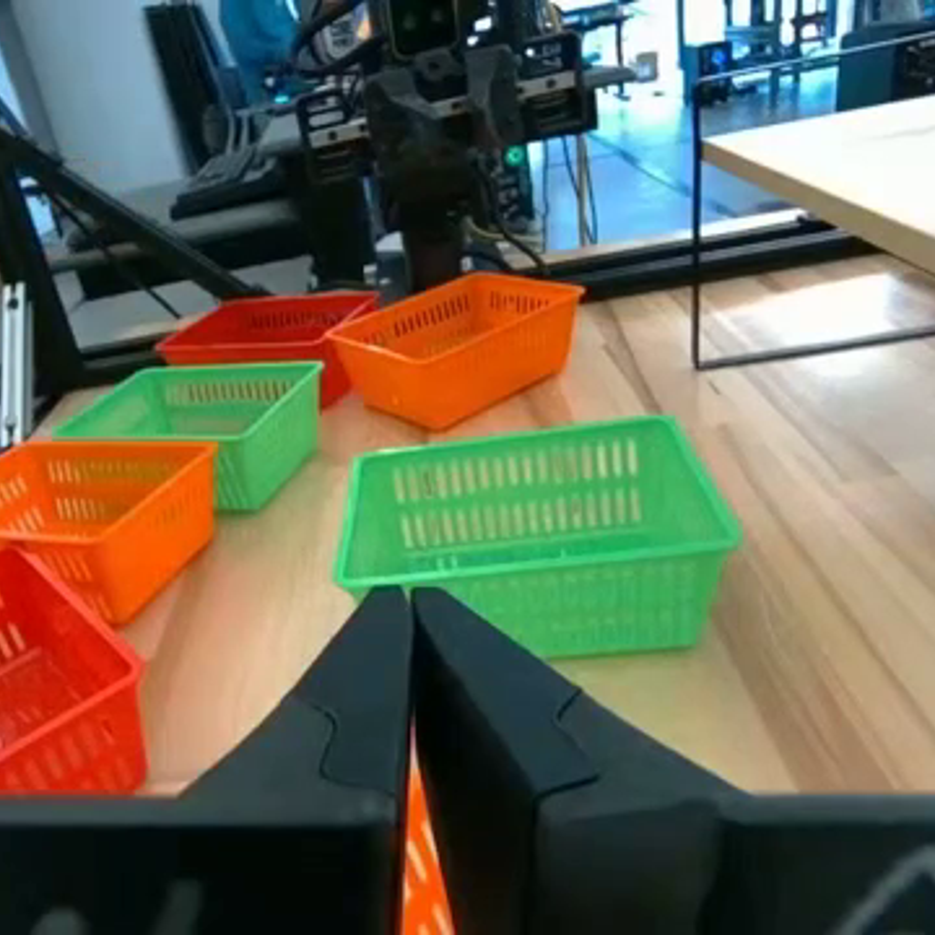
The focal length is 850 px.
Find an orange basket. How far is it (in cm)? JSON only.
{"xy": [432, 359], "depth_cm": 51.6}
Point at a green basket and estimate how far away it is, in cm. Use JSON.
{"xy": [564, 523], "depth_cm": 40.5}
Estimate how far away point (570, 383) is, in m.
0.57
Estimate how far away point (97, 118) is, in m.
4.28
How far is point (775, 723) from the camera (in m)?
0.29
